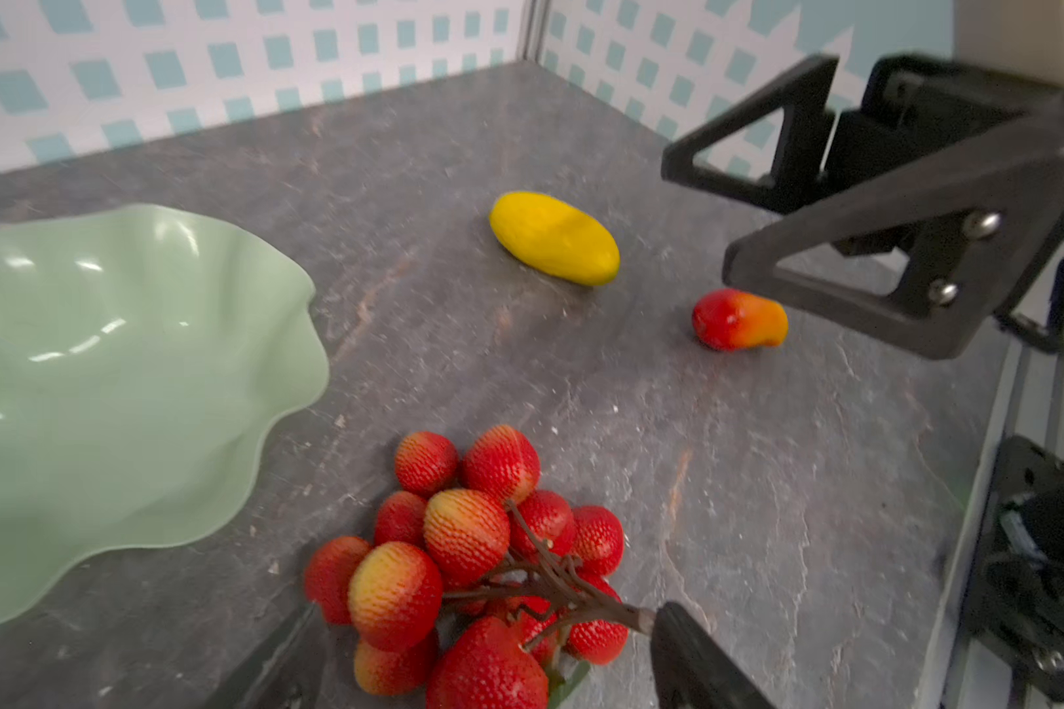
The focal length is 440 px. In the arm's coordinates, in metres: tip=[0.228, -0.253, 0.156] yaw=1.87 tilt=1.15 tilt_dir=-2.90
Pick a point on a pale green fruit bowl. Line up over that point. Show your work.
Pale green fruit bowl: pixel (78, 369)
Going straight down, the gripper lands at: (449, 685)
Offset right in the image ≈ -0.232 m
Offset up in the image ≈ 0.157 m
Image right, in the arm's axes = (cos(yaw), sin(yaw)) = (cos(1.87), sin(1.87)) = (-0.295, 0.956)
Image up, in the arm's axes = (-sin(yaw), cos(yaw)) = (-0.956, -0.295)
Move = offset right × image right + offset up × image up = -0.232 × (-0.295, 0.956) + 0.157 × (-0.956, -0.295) = (-0.082, -0.268) m
Target = tip + move = (0.228, -0.253) + (-0.082, -0.268) = (0.146, -0.521) m
Distance to move = √((-0.082)² + (-0.268)²) = 0.280 m
Lined up before the move (within 0.02 m)? 0.280 ≥ 0.02, so no
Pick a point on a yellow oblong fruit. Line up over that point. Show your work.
Yellow oblong fruit: pixel (545, 230)
Going straight down, the gripper lands at: (449, 685)
Offset right in the image ≈ 0.069 m
Offset up in the image ≈ 0.306 m
Image right, in the arm's axes = (cos(yaw), sin(yaw)) = (cos(1.87), sin(1.87)) = (-0.295, 0.956)
Image up, in the arm's axes = (-sin(yaw), cos(yaw)) = (-0.956, -0.295)
Move = offset right × image right + offset up × image up = 0.069 × (-0.295, 0.956) + 0.306 × (-0.956, -0.295) = (-0.313, -0.024) m
Target = tip + move = (0.228, -0.253) + (-0.313, -0.024) = (-0.085, -0.277) m
Distance to move = √((-0.313)² + (-0.024)²) = 0.314 m
Lined up before the move (within 0.02 m)? 0.314 ≥ 0.02, so no
